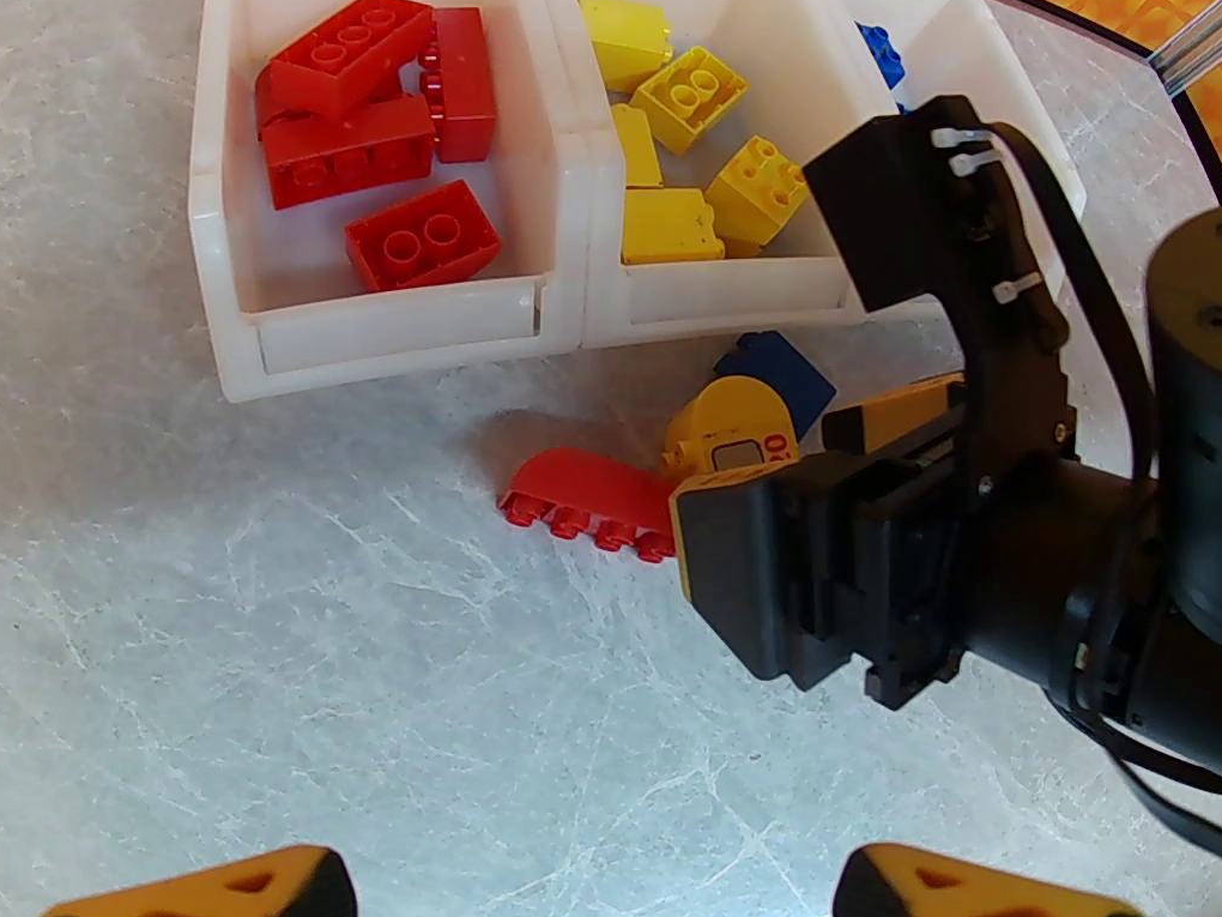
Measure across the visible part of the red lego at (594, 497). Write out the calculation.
Real span: about 2.6 cm
Opposite edges: (585, 533), (605, 456)
Apparent span = sqrt((605 - 585)^2 + (533 - 456)^2) = 80 px
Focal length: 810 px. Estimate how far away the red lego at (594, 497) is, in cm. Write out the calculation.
Distance from the camera = focal length * real span / apparent span = 810 * 2.6 / 80 = 26.3 cm
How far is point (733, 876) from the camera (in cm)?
27.0
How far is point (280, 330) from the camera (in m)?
0.234
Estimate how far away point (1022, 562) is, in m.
0.161
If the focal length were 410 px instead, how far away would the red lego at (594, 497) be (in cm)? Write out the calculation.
Distance from the camera = focal length * real span / apparent span = 410 * 2.6 / 80 = 13.3 cm
